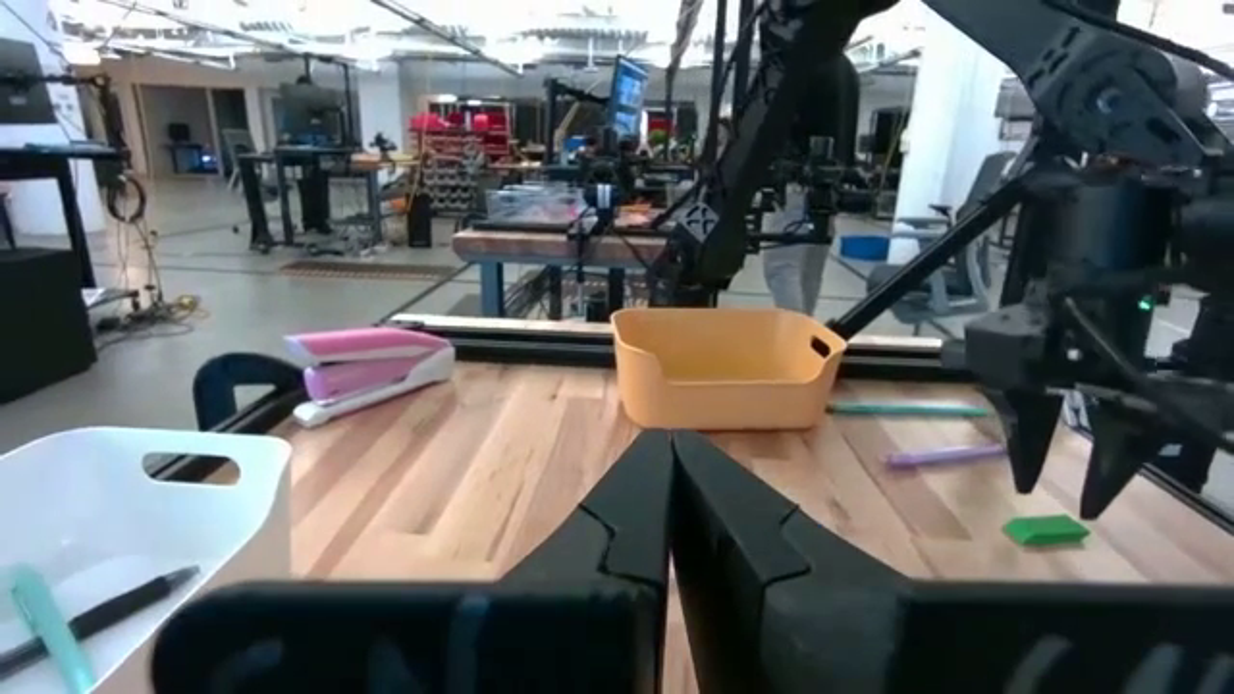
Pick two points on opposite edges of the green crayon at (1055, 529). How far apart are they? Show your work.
Real span ≈ 5.7 cm
Endpoints: (1005, 533), (1086, 528)
Span in pixels = √((1086 - 1005)² + (533 - 528)²) = 81 px
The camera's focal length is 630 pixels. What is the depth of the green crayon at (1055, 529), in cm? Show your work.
Distance = focal length × real span / span in pixels = 630 × 5.7 / 81 = 44.3 cm
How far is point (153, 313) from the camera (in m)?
3.652
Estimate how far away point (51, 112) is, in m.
3.324
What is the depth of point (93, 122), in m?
3.719
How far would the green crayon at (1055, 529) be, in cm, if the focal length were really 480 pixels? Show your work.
Distance = focal length × real span / span in pixels = 480 × 5.7 / 81 = 33.8 cm
